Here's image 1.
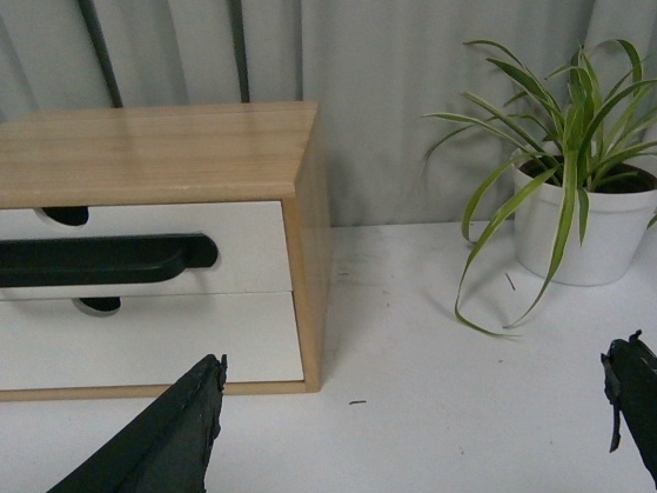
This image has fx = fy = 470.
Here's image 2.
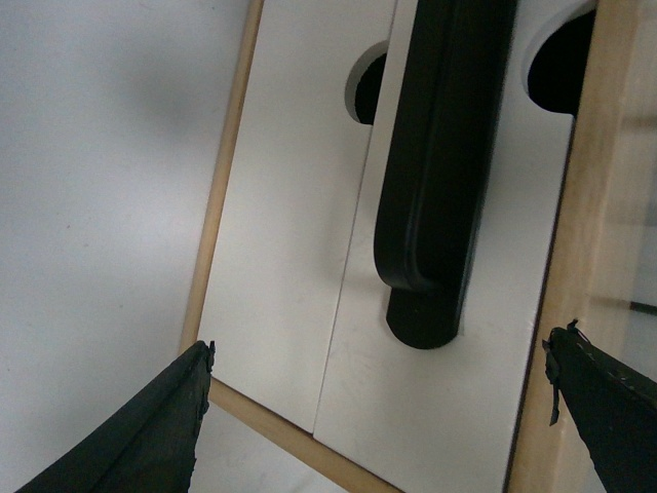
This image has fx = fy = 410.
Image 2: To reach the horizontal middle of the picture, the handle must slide left.
